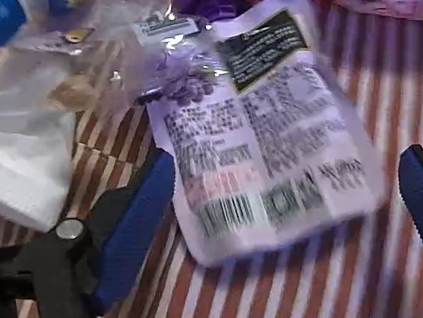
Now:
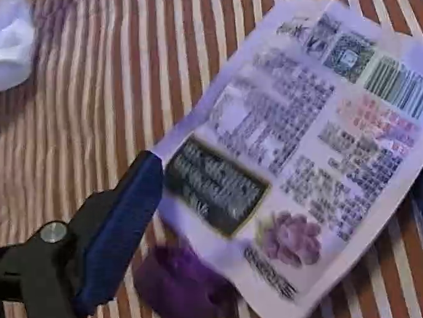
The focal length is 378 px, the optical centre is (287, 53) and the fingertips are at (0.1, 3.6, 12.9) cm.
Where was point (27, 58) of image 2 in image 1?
[48, 213]
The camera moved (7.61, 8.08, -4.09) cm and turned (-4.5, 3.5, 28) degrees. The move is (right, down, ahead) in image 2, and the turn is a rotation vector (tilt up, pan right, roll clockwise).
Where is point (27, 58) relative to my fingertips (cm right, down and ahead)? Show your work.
Same point in image 1: (48, 213)
Lens distortion: too large to triangulate
Estimated depth ≈ 15.9 cm
Right of the camera ≈ -13.3 cm
Down from the camera ≈ 0.3 cm
Offset = (right, down, depth) - fingertips = (-13.3, 0.3, 15.9) - (0.1, 3.6, 12.9) = (-13.4, -3.3, 3.0) cm
Between the fingers? no
